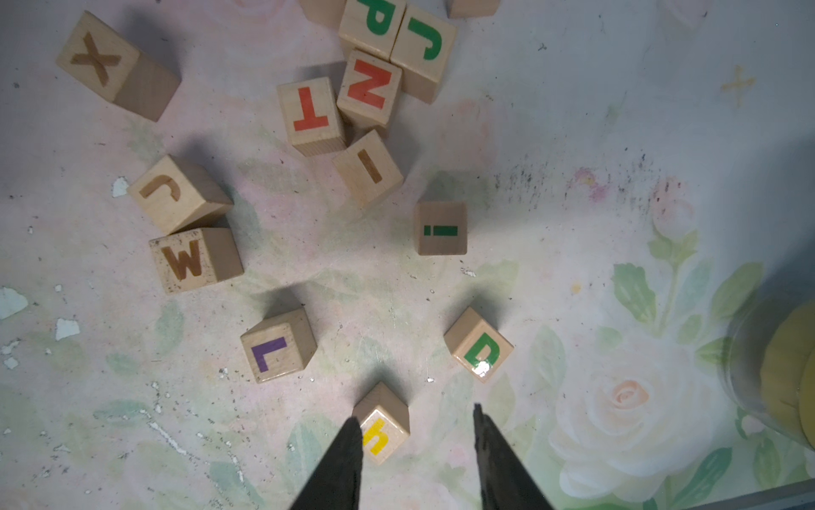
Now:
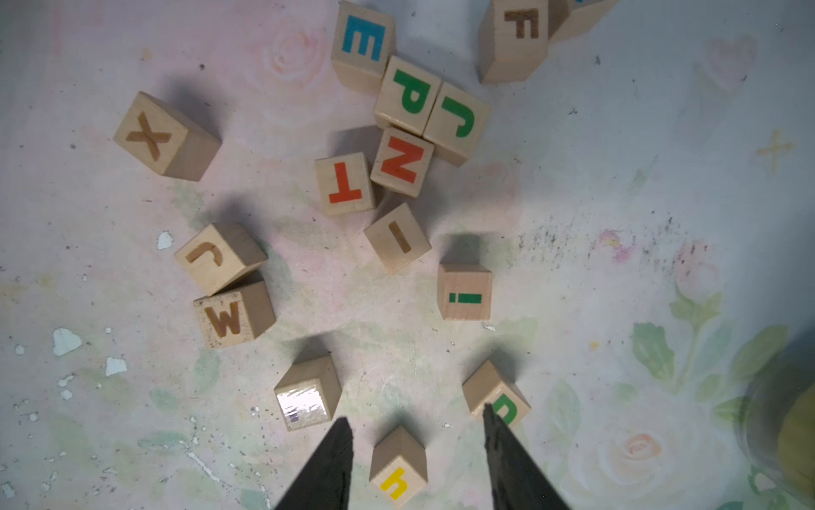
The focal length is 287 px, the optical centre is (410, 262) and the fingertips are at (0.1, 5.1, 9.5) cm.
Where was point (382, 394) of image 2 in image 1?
[360, 349]
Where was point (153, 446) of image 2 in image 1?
[111, 417]
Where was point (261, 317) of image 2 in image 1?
[225, 262]
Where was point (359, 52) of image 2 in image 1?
out of view
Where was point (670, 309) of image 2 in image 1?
[648, 249]
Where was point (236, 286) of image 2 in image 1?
[197, 227]
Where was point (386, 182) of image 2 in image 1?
[354, 108]
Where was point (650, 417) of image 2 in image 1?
[636, 362]
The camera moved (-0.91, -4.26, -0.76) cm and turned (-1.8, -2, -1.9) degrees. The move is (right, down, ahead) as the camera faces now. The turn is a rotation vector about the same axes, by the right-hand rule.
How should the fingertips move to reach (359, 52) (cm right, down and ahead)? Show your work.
Same point in image 1: out of view, so can't triangulate
Depth by eye: about 15.5 cm
Right of the camera: about -2.8 cm
Down from the camera: about -10.6 cm
Offset = (right, down, depth) - fingertips = (-2.8, -10.6, 15.5) - (0.1, 5.1, 9.5) = (-2.9, -15.7, 6.0) cm
Would the fingertips close on that exact spot? no
